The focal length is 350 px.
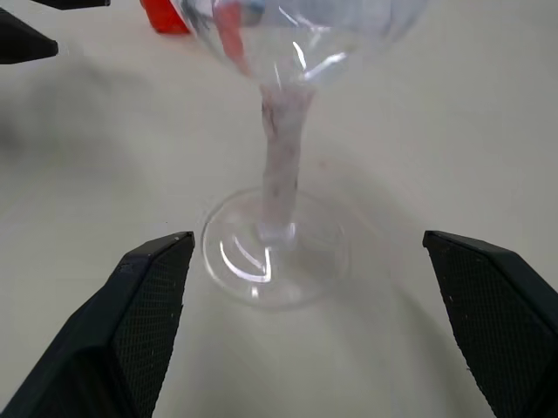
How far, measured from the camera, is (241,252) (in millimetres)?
170

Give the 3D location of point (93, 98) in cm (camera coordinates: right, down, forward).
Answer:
(-13.3, -8.2, 25.5)

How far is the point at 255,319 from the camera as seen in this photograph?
0.480 ft

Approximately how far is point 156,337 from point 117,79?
260 mm

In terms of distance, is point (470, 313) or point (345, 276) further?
point (345, 276)

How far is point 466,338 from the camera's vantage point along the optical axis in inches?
3.13

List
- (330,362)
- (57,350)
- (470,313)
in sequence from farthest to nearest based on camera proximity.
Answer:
(330,362)
(470,313)
(57,350)

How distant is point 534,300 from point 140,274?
7.5cm

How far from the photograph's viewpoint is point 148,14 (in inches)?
11.74

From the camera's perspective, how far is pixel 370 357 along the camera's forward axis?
133 mm

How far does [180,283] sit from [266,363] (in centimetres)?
6.0

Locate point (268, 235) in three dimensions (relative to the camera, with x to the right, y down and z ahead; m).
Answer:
(-0.002, 0.014, 0.177)

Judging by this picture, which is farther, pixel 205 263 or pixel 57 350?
pixel 205 263

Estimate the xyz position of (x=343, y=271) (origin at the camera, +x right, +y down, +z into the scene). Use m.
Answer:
(0.033, 0.030, 0.164)

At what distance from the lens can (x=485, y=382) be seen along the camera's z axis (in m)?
0.072

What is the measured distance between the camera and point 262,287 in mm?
158

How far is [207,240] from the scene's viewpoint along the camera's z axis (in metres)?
0.174

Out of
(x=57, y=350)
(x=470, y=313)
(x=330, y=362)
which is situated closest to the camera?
(x=57, y=350)

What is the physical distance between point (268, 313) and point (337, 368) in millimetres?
36

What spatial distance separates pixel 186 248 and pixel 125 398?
4.2cm

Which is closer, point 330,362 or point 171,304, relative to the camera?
point 171,304

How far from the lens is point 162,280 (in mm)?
77

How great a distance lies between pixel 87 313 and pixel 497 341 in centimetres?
7.9
